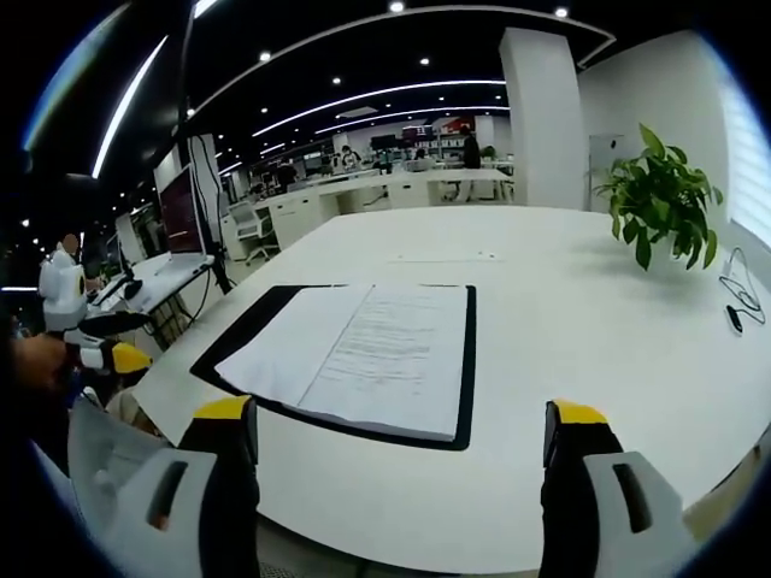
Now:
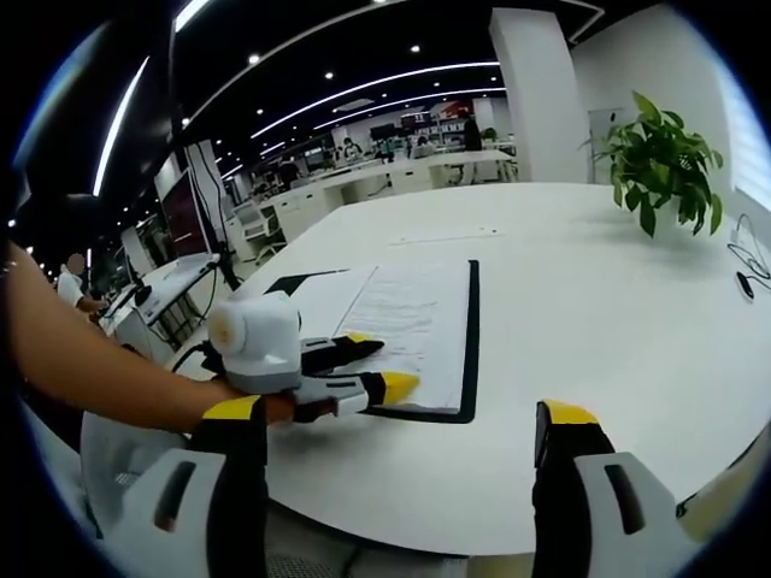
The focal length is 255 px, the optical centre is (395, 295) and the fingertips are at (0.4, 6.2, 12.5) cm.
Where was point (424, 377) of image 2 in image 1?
[421, 402]
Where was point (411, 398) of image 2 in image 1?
[407, 422]
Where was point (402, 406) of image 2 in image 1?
[398, 430]
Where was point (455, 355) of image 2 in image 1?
[452, 382]
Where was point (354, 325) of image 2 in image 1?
[351, 345]
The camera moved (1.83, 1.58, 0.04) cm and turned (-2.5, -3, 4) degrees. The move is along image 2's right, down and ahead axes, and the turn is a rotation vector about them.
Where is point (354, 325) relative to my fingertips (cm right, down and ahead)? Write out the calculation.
In image 1: (351, 345)
Lens distortion: too large to triangulate
Estimated depth ≈ 36.6 cm
Right of the camera ≈ -5.9 cm
Down from the camera ≈ 4.5 cm
Offset = (right, down, depth) − fingertips = (-5.9, 4.5, 36.6) − (0.4, 6.2, 12.5) = (-6.3, -1.7, 24.1) cm
Between the fingers? no
